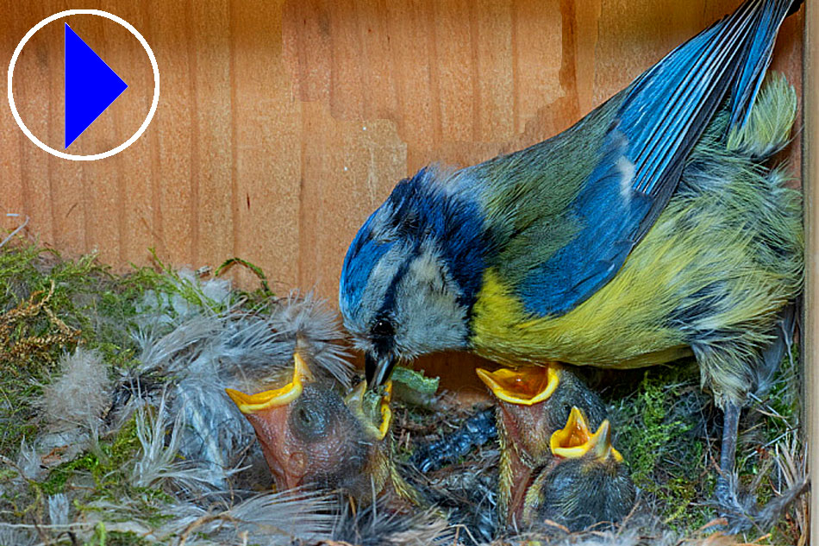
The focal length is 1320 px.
If I'm looking through this camera, how far away is the nestling chick at pixel (326, 436)? Reply in plain English. It's about 24.0 cm away.
